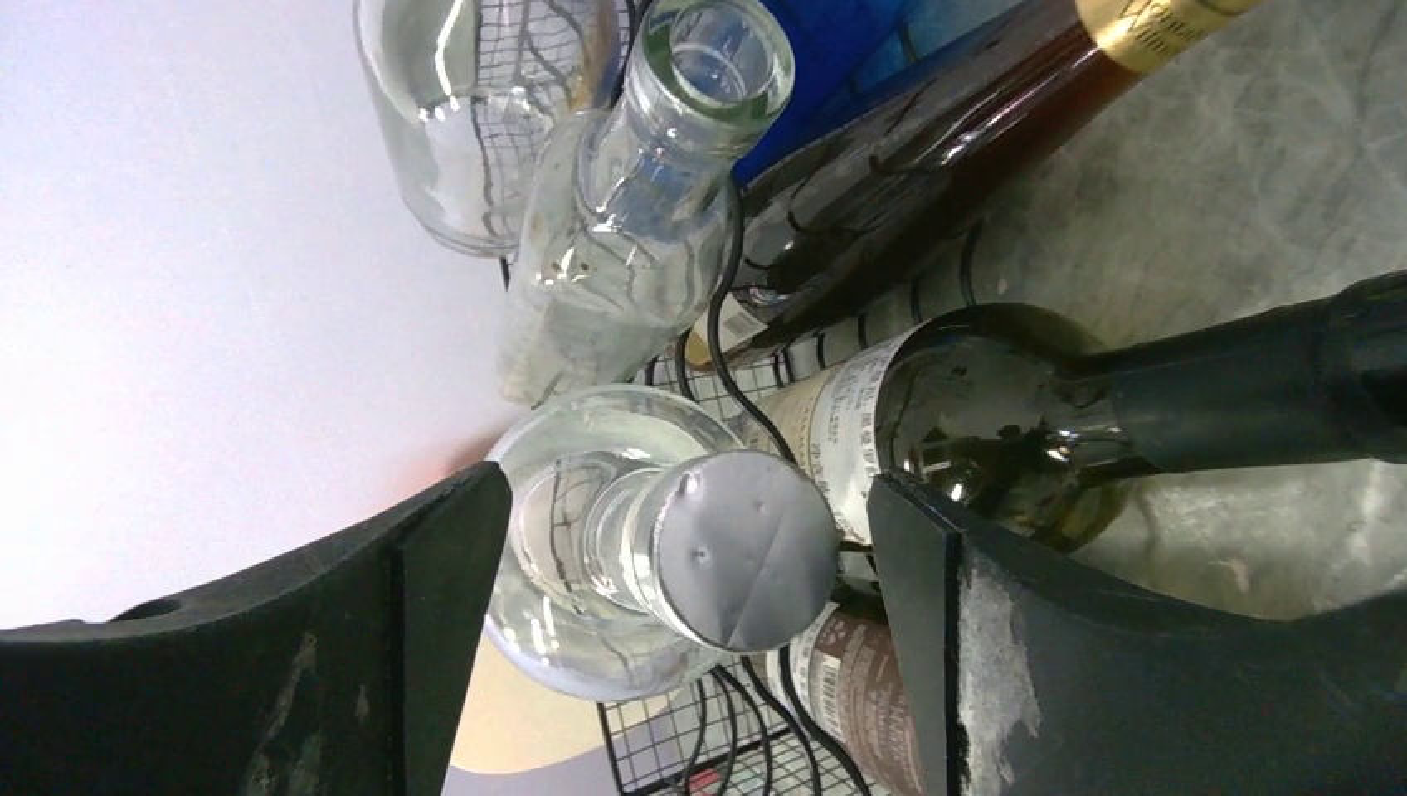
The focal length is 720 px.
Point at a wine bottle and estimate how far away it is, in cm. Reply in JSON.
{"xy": [984, 407], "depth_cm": 17.8}
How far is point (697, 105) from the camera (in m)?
0.13
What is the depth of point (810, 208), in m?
0.24
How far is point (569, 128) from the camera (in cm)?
18.4
